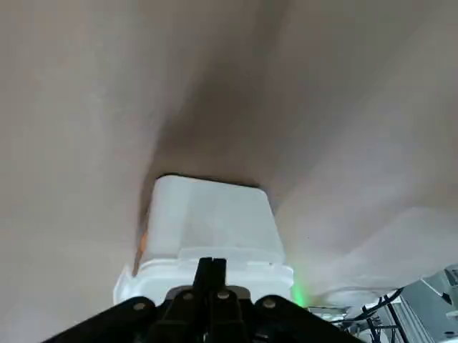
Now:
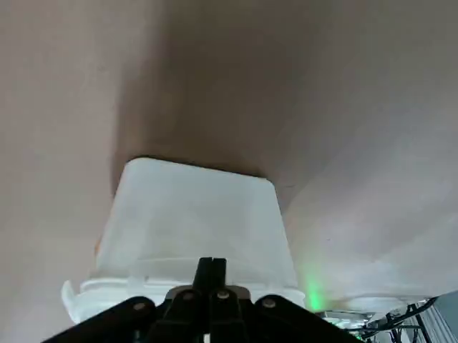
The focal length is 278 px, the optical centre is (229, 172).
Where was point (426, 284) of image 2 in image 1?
[391, 275]
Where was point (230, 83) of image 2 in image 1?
[239, 123]
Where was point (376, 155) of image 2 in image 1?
[340, 169]
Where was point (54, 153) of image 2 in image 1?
[102, 173]
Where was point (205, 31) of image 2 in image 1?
[225, 92]
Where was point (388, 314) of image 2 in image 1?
[363, 307]
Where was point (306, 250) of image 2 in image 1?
[291, 247]
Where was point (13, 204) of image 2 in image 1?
[56, 215]
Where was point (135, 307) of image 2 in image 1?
on the gripper
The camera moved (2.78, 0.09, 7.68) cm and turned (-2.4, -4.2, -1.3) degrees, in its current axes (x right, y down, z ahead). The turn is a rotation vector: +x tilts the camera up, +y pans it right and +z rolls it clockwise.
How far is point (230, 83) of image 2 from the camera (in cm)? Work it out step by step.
In image 1: (239, 123)
Lens distortion: small
With the camera's turn undone = (239, 123) rotated by (2.4, 4.2, 1.3) degrees = (261, 111)
Shift in x = 261 - 230 = 31 px
Pixels from centre = 261 - 229 = 32 px
Depth = (focal length * move right - pixels from centre * move ahead) / shift = (278 * 2.78 - 32 * 7.68) / 31 = (772.84 - 245.76) / 31 = 527.08 / 31 = 17.0 cm
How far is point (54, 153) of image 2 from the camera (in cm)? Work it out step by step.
In image 1: (102, 173)
Lens distortion: small
With the camera's turn undone = (102, 173) rotated by (2.4, 4.2, 1.3) degrees = (126, 159)
Shift in x = 126 - 54 = 72 px
Pixels from centre = 126 - 229 = -103 px
Depth = (focal length * move right - pixels from centre * move ahead) / shift = (278 * 2.78 - (-103) * 7.68) / 72 = (772.84 - (-791.04)) / 72 = 1563.88 / 72 = 21.7 cm
